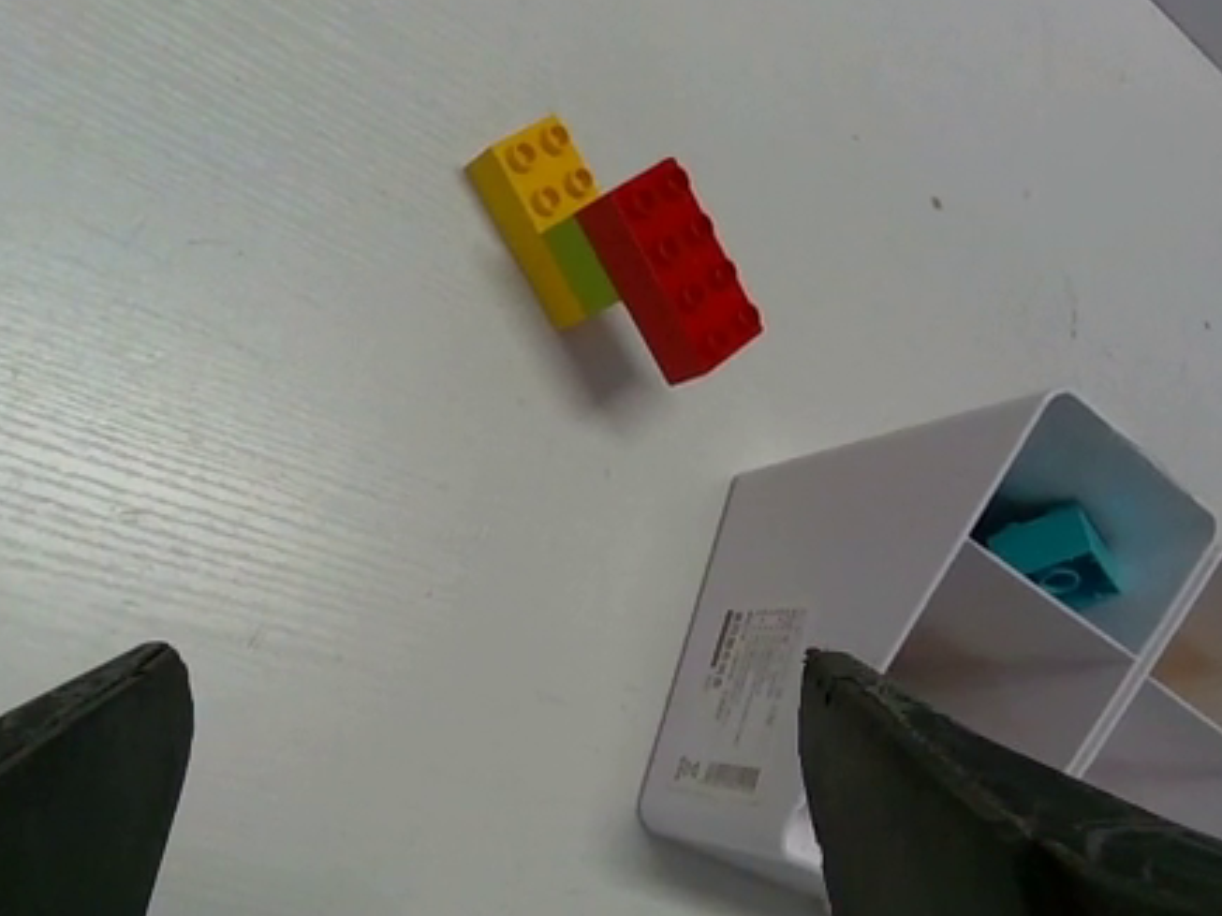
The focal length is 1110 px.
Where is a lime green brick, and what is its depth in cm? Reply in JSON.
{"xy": [571, 251], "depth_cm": 35.9}
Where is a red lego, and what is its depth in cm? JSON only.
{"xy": [647, 229], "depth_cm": 33.8}
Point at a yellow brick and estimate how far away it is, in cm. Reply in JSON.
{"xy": [535, 181], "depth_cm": 36.4}
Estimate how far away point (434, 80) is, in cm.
37.0
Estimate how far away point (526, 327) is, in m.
0.381
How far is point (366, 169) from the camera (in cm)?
35.3
